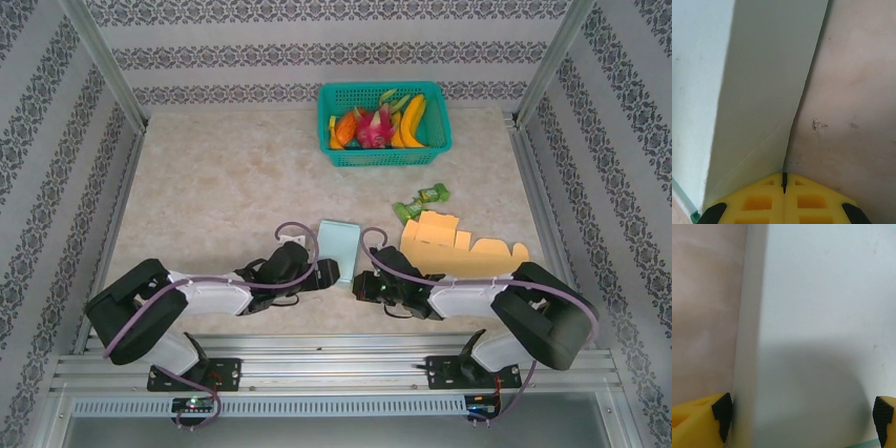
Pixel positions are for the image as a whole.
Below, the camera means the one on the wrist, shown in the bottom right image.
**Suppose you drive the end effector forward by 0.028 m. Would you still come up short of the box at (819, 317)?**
No.

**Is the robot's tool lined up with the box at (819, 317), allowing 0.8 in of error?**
No.

